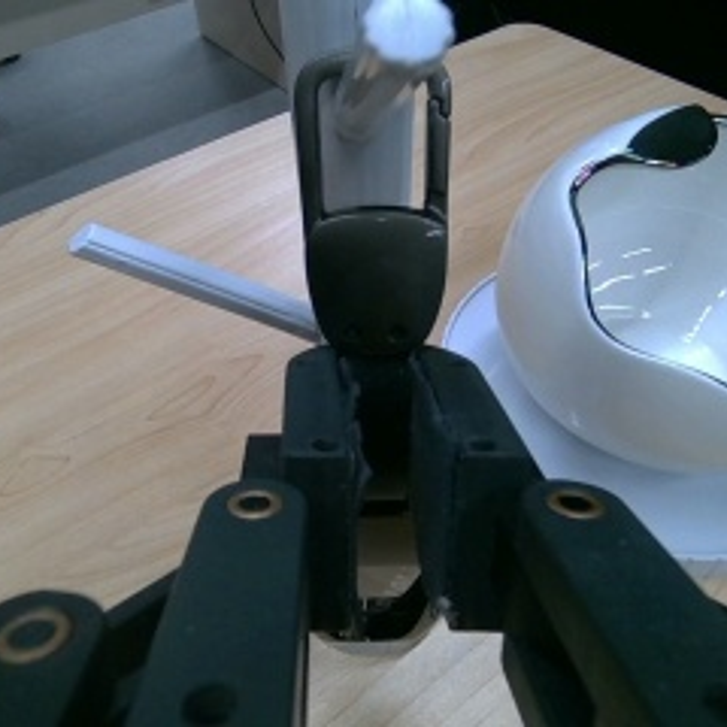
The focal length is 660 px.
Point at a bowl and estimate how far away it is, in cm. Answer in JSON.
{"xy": [704, 268], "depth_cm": 27.3}
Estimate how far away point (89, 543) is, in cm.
26.0
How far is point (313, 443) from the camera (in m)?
0.086
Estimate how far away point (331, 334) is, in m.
0.118
